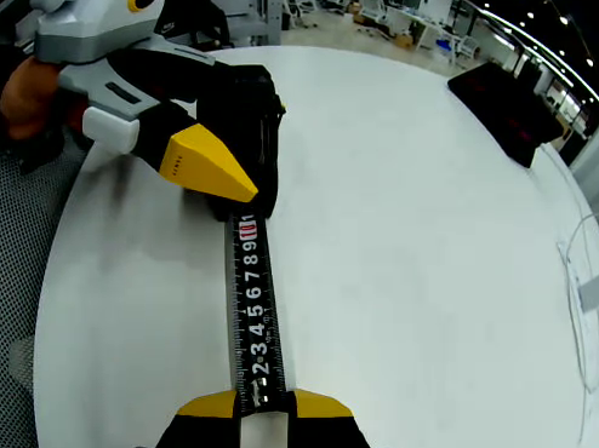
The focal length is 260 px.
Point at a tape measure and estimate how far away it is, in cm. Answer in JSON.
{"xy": [255, 336], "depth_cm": 11.5}
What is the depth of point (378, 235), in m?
0.166
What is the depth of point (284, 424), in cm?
11.9
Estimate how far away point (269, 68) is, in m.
0.282
